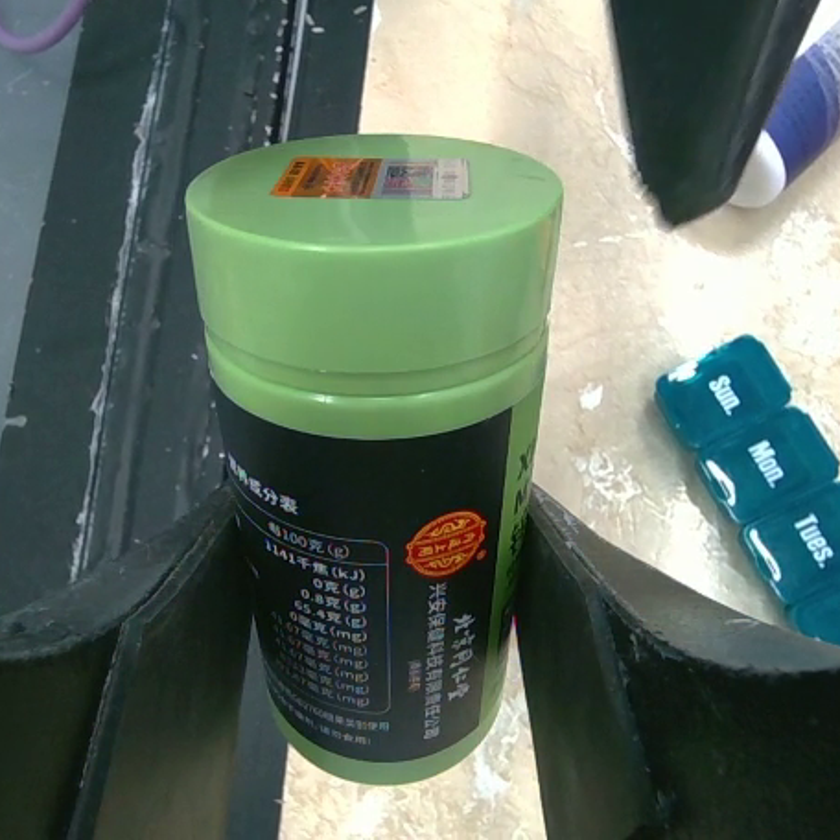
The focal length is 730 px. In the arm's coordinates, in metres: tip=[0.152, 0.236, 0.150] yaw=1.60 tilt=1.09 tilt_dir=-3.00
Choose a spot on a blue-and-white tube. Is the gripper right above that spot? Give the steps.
Blue-and-white tube: at (829, 85)
Going straight down, the gripper lands at: (385, 496)
Error right in the picture ≈ 0.130 m
Error up in the picture ≈ 0.139 m
Picture right, in the arm's axes = (cos(yaw), sin(yaw)) = (cos(1.60), sin(1.60)) = (-0.029, 1.000)
Picture up, in the arm's axes = (-sin(yaw), cos(yaw)) = (-1.000, -0.029)
Move = error right * picture right + error up * picture up = 0.130 * (-0.029, 1.000) + 0.139 * (-1.000, -0.029) = (-0.143, 0.126) m
Target = tip + move = (0.152, 0.236) + (-0.143, 0.126) = (0.009, 0.362) m
Distance to move = sqrt((-0.143)^2 + 0.126^2) = 0.191 m
Lined up (within 0.02 m)? 0.191 >= 0.02, so no
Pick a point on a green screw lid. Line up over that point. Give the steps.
Green screw lid: at (374, 233)
Going straight down, the gripper lands at: (385, 496)
Error right in the picture ≈ 0.016 m
Error up in the picture ≈ 0.023 m
Picture right, in the arm's axes = (cos(yaw), sin(yaw)) = (cos(1.60), sin(1.60)) = (-0.029, 1.000)
Picture up, in the arm's axes = (-sin(yaw), cos(yaw)) = (-1.000, -0.029)
Move = error right * picture right + error up * picture up = 0.016 * (-0.029, 1.000) + 0.023 * (-1.000, -0.029) = (-0.023, 0.015) m
Target = tip + move = (0.152, 0.236) + (-0.023, 0.015) = (0.129, 0.251) m
Distance to move = sqrt((-0.023)^2 + 0.015^2) = 0.027 m
Lined up before moving (within 0.02 m)? 0.027 >= 0.02, so no
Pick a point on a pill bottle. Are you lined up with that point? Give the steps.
Pill bottle: at (374, 454)
Going straight down, the gripper lands at: (385, 496)
Error right in the picture ≈ 0.012 m
Error up in the picture ≈ 0.001 m
Picture right, in the arm's axes = (cos(yaw), sin(yaw)) = (cos(1.60), sin(1.60)) = (-0.029, 1.000)
Picture up, in the arm's axes = (-sin(yaw), cos(yaw)) = (-1.000, -0.029)
Move = error right * picture right + error up * picture up = 0.012 * (-0.029, 1.000) + 0.001 * (-1.000, -0.029) = (-0.001, 0.012) m
Target = tip + move = (0.152, 0.236) + (-0.001, 0.012) = (0.151, 0.248) m
Distance to move = sqrt((-0.001)^2 + 0.012^2) = 0.012 m
Lined up (within 0.02 m)? 0.012 < 0.02, so yes
